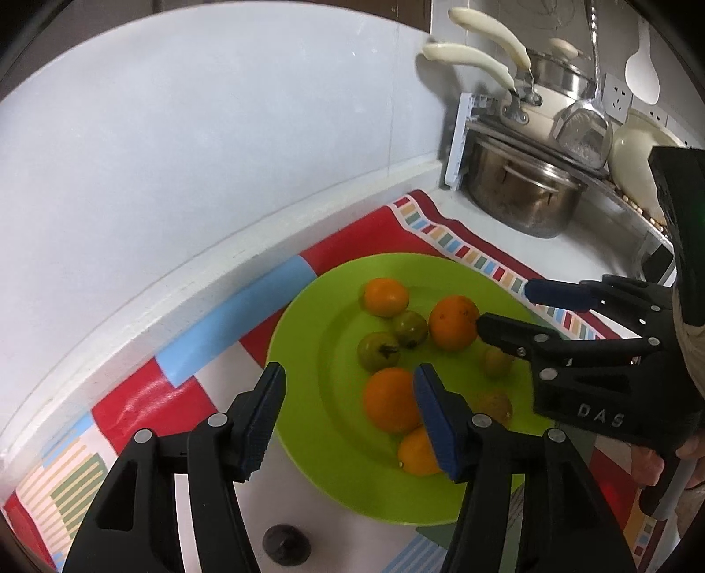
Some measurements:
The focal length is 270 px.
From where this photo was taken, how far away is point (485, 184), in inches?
It's about 13.0 inches away.

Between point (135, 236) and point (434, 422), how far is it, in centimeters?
Estimated: 19.9 centimeters.

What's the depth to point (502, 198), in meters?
0.317 meters.

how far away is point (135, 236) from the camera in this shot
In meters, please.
The depth is 0.136 meters.

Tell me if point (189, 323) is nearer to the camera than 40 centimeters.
Yep

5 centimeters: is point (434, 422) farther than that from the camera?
Yep

